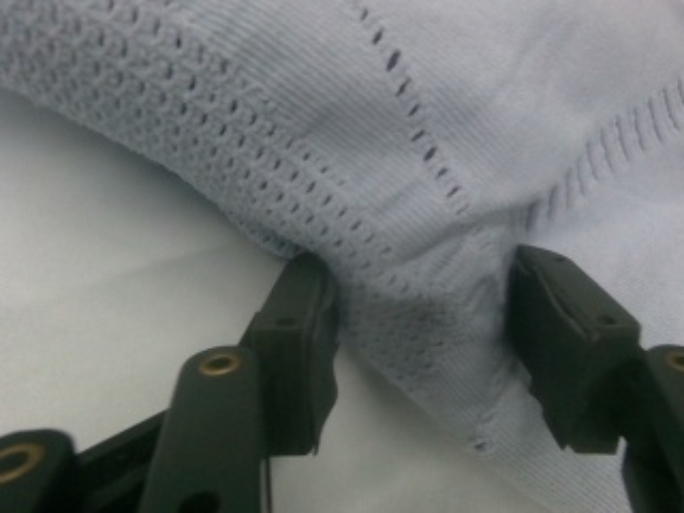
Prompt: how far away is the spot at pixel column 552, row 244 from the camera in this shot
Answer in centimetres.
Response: 12.7 centimetres

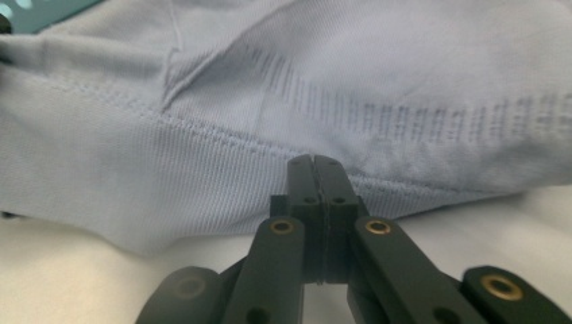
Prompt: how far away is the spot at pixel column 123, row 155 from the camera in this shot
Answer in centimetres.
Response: 9.6 centimetres

